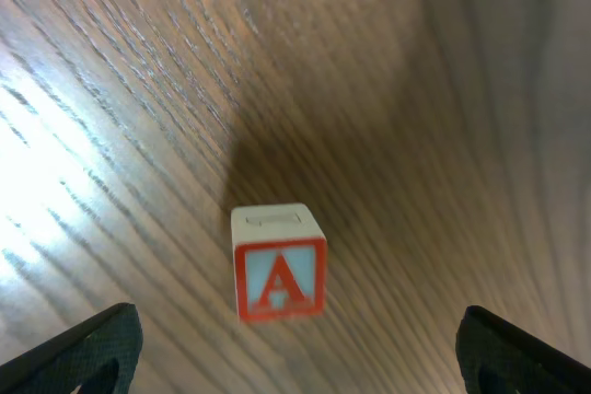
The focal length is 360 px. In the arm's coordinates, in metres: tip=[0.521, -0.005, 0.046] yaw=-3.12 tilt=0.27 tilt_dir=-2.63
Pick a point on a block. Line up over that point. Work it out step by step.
Block: pixel (279, 242)
Going straight down, the gripper lands at: (276, 277)
Offset right in the picture ≈ 0.001 m
Offset up in the picture ≈ 0.012 m
Picture right, in the arm's axes = (cos(yaw), sin(yaw)) = (cos(-3.12), sin(-3.12)) = (-1.000, -0.022)
Picture up, in the arm's axes = (-sin(yaw), cos(yaw)) = (0.022, -1.000)
Move = offset right × picture right + offset up × picture up = 0.001 × (-1.000, -0.022) + 0.012 × (0.022, -1.000) = (-0.001, -0.012) m
Goal = tip + move = (0.521, -0.005) + (-0.001, -0.012) = (0.520, -0.017) m
Distance to move = √((-0.001)² + (-0.012)²) = 0.012 m
Lined up before moving (within 0.02 m)? 0.012 < 0.02, so yes
